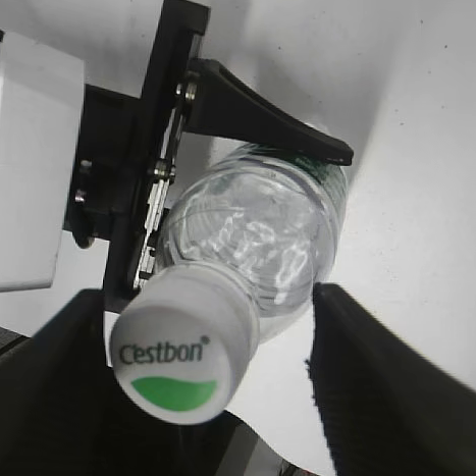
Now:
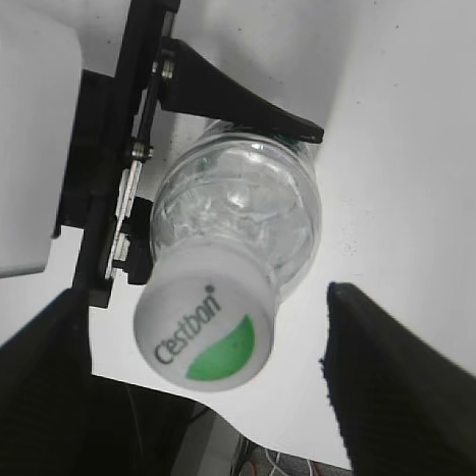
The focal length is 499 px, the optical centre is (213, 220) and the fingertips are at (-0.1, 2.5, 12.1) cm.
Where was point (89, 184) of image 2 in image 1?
[110, 202]
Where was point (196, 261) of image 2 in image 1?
[167, 294]
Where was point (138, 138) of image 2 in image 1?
[164, 155]
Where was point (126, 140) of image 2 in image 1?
[150, 159]
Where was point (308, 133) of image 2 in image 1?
[335, 155]
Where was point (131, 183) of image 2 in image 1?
[159, 199]
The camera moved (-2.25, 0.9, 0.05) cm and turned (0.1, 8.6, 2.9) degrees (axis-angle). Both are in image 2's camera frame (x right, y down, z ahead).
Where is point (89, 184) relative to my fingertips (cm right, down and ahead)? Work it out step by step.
In image 1: (110, 202)
Lens distortion: small
With the camera's turn undone = (110, 202) rotated by (-0.1, -8.6, -2.9) degrees = (28, 210)
Disparity in x = 28 - 89 = -61 px
Pixels from centre = 28 - 213 = -185 px
Depth = (focal length × move right - pixels from centre × move ahead) / disparity = (499 × (-2.25) - (-185) × 0.05) / (-61) = (-1122.75 - (-9.25)) / (-61) = -1113.5 / (-61) = 18.3 cm
Right of the camera = (x - centre x) × depth / focal length = (89 - 213) × 18.3 / 499 = -4.5 cm
Down from the camera = (y - centre y) × depth / focal length = (184 - 220) × 18.3 / 499 = -1.3 cm
From the fingertips = (right, down, depth) - fingertips = (-4.5, -1.3, 18.3) - (-0.1, 2.5, 12.1) = (-4.4, -3.8, 6.2) cm
Between the fingers? no
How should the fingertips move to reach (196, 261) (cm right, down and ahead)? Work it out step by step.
In image 1: (167, 294)
Lens distortion: small
With the camera's turn undone = (167, 294) rotated by (-0.1, -8.6, -2.9) degrees = (94, 301)
Disparity in x = 94 - 196 = -102 px
Pixels from centre = 94 - 213 = -119 px
Depth = (focal length × move right - pixels from centre × move ahead) / disparity = (499 × (-2.25) - (-119) × 0.05) / (-102) = (-1122.75 - (-5.95)) / (-102) = -1116.8 / (-102) = 10.9 cm
Right of the camera = (x - centre x) × depth / focal length = (196 - 213) × 10.9 / 499 = -0.4 cm
Down from the camera = (y - centre y) × depth / focal length = (261 - 220) × 10.9 / 499 = 0.9 cm
From the fingertips = (right, down, depth) - fingertips = (-0.4, 0.9, 10.9) - (-0.1, 2.5, 12.1) = (-0.3, -1.6, -1.2) cm
Between the fingers? no
